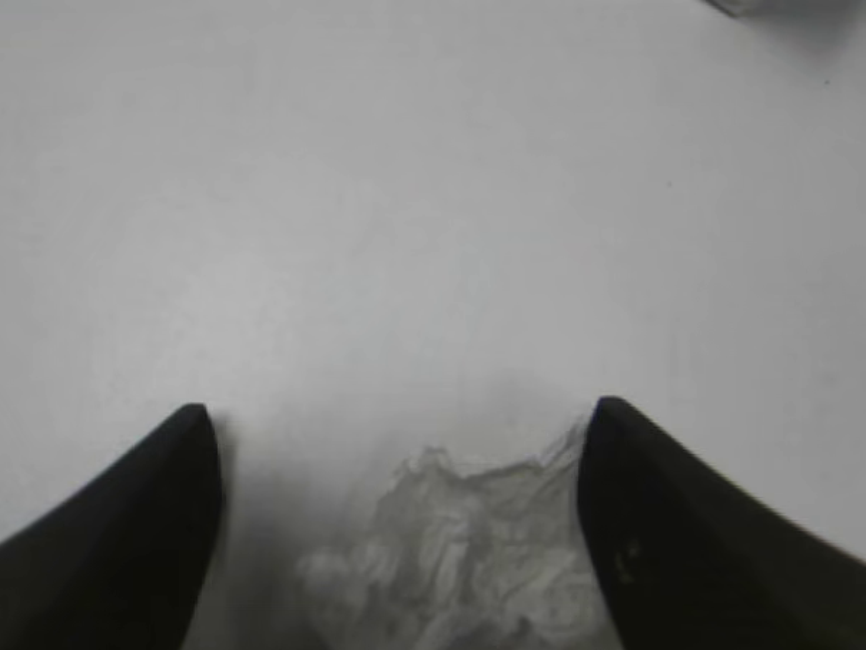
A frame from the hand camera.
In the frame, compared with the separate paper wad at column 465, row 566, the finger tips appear higher.
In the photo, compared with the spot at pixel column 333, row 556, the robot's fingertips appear higher.
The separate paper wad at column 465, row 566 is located 1.9 centimetres from the end effector's fingertips.
